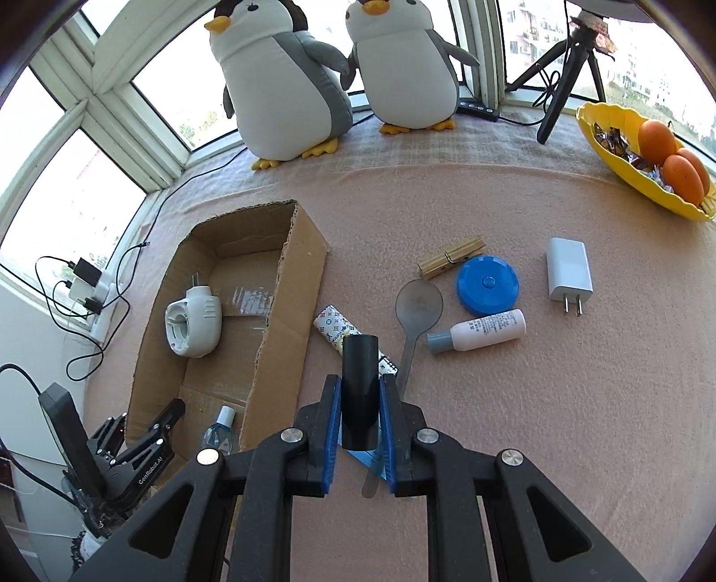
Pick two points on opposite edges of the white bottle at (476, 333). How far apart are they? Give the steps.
Physical size ≈ 2.0 cm
Edges: (473, 319), (480, 348)
Apparent size = √((480 - 473)² + (348 - 319)²) = 30 px
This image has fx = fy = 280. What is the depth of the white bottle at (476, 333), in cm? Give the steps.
Distance from the camera = focal length × physical size / apparent size = 280 × 2.0 / 30 = 18.7 cm
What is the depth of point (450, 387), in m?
0.183
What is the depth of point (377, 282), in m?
0.234
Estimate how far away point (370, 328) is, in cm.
21.9
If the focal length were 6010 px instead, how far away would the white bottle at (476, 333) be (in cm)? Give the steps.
Distance from the camera = focal length × physical size / apparent size = 6010 × 2.0 / 30 = 400.7 cm
